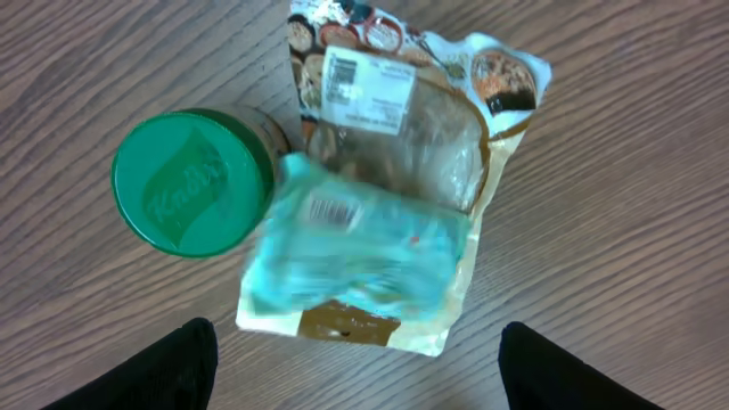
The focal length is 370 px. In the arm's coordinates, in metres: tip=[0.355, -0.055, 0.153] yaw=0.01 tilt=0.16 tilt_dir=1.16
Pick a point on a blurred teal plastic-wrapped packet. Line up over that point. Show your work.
Blurred teal plastic-wrapped packet: at (365, 246)
Spot straight below the gripper: (349, 220)
Error right in the image: about 0.007 m
Error up in the image: about -0.014 m
Image right, in the arm's axes = (cos(yaw), sin(yaw)) = (cos(0.01), sin(0.01)) = (1.000, 0.010)
Image up, in the arm's axes = (-sin(yaw), cos(yaw)) = (-0.010, 1.000)
Move = error right * image right + error up * image up = 0.007 * (1.000, 0.010) + (-0.014) * (-0.010, 1.000) = (0.007, -0.014) m
Target = tip + move = (0.355, -0.055) + (0.007, -0.014) = (0.362, -0.069) m
Length of the move = sqrt(0.007^2 + (-0.014)^2) = 0.016 m
Lined up before moving (within 0.02 m)? 0.016 < 0.02, so yes
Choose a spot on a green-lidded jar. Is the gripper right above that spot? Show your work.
Green-lidded jar: at (191, 180)
Spot straight below the gripper: (349, 220)
Error right in the image: about -0.069 m
Error up in the image: about 0.024 m
Image right, in the arm's axes = (cos(yaw), sin(yaw)) = (cos(0.01), sin(0.01)) = (1.000, 0.010)
Image up, in the arm's axes = (-sin(yaw), cos(yaw)) = (-0.010, 1.000)
Move = error right * image right + error up * image up = -0.069 * (1.000, 0.010) + 0.024 * (-0.010, 1.000) = (-0.069, 0.023) m
Target = tip + move = (0.355, -0.055) + (-0.069, 0.023) = (0.286, -0.032) m
Length of the move = sqrt((-0.069)^2 + 0.023^2) = 0.073 m
Lined up (within 0.02 m)? 0.073 >= 0.02, so no
